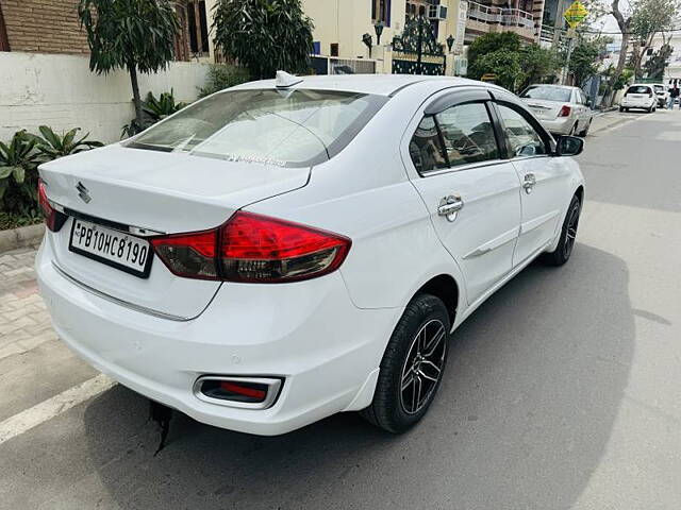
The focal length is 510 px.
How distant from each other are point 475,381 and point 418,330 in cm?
87

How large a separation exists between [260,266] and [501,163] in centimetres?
201

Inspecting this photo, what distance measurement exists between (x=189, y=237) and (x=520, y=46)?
2707 centimetres

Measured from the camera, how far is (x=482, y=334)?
3.54m

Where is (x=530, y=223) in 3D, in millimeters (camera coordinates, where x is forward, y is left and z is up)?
(3586, -1338, 221)

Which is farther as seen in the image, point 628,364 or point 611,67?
point 611,67

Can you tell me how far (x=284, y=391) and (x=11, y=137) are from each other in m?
5.83

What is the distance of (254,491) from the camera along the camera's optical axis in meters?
2.17

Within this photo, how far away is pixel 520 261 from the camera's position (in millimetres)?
3645

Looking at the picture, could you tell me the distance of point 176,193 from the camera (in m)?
1.79

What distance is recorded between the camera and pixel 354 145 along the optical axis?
2.13 metres

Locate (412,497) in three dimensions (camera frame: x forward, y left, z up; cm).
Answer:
(216, -30, -103)

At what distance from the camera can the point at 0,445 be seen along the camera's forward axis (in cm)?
242

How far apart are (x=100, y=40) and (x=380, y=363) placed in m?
6.11

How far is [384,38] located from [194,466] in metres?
19.2

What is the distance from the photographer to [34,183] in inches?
215

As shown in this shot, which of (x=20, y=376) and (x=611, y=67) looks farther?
(x=611, y=67)

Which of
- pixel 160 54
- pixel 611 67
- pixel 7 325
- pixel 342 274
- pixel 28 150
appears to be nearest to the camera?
pixel 342 274

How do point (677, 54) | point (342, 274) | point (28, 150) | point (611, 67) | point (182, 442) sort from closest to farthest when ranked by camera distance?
point (342, 274), point (182, 442), point (28, 150), point (611, 67), point (677, 54)

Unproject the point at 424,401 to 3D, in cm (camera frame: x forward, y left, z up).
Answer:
(262, -43, -75)

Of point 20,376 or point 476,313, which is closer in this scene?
point 20,376

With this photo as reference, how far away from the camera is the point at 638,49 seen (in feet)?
142

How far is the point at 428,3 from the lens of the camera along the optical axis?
24734 mm
